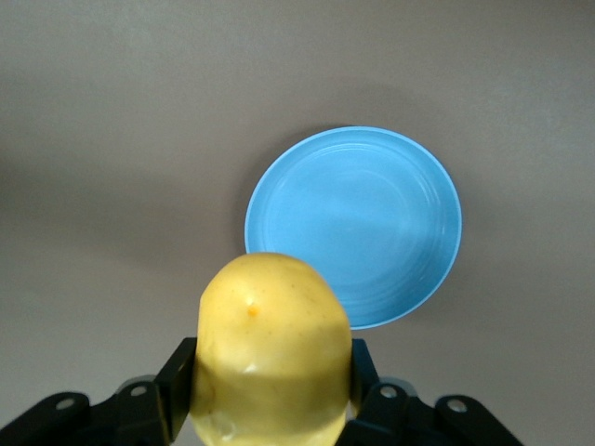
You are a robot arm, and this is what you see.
range the surface at 17,195 to the surface at 578,283 (millimetres) = 571
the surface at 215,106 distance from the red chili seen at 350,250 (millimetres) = can't see any red chili
potato (x, y) = 271,358
the surface at 540,147 distance from the surface at 350,196 (millimetres) = 179
